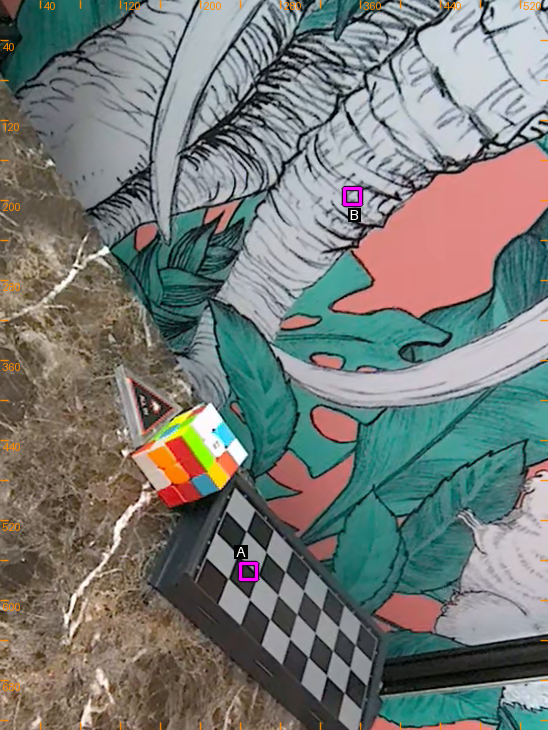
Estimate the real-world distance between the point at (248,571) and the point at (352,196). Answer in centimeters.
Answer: 31.6 cm
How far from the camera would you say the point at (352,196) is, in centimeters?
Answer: 66.5 cm
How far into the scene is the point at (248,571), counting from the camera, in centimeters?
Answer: 60.4 cm
